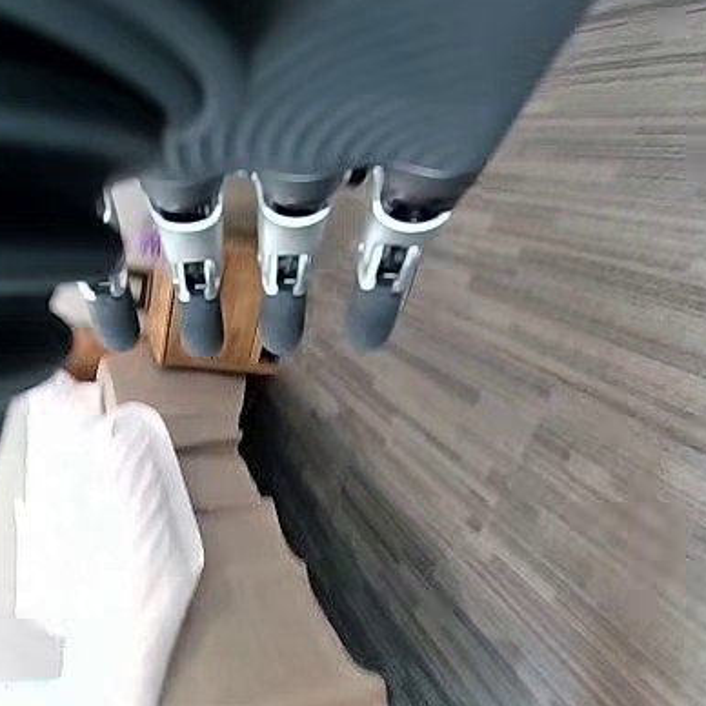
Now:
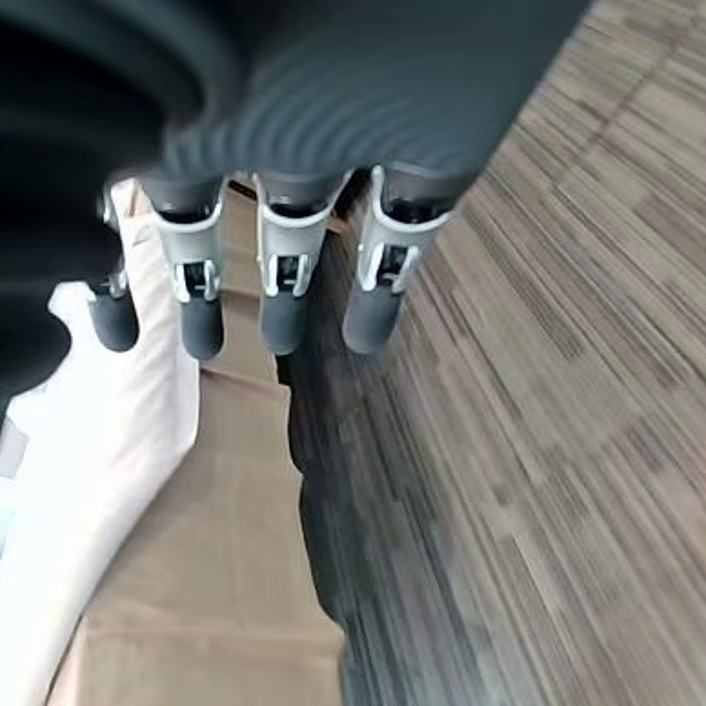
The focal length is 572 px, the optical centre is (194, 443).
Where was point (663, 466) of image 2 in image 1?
[570, 455]
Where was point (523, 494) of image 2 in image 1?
[488, 517]
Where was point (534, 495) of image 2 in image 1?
[496, 515]
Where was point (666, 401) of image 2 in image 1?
[549, 406]
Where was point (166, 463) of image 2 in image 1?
[186, 584]
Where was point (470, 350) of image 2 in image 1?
[402, 422]
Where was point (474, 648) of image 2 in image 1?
[509, 663]
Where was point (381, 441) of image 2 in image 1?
[368, 519]
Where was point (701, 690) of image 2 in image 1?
[677, 613]
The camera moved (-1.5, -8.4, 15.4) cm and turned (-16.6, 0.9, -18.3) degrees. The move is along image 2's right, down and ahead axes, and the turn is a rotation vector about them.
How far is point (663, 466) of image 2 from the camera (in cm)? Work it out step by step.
Match in image 1: (570, 455)
Lens distortion: small
Corrected for the turn = (570, 455) rotated by (16.6, -0.9, 18.3) degrees = (563, 408)
Parallax in x = 563 - 663 = -100 px
Pixels from centre = 563 - 194 = 369 px
Depth = (focal length * move right - pixels from centre * move ahead) / parallax = (572 * (-1.5) - 369 * 15.4) / (-100) = (-858 - 5682.6) / (-100) = -6540.6 / (-100) = 65.4 cm
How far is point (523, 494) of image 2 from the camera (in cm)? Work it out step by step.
Match in image 1: (488, 517)
Lens distortion: small
Corrected for the turn = (488, 517) rotated by (16.6, -0.9, 18.3) degrees = (461, 439)
Parallax in x = 461 - 523 = -62 px
Pixels from centre = 461 - 194 = 267 px
Depth = (focal length * move right - pixels from centre * move ahead) / parallax = (572 * (-1.5) - 267 * 15.4) / (-62) = (-858 - 4111.8) / (-62) = -4969.8 / (-62) = 80.2 cm
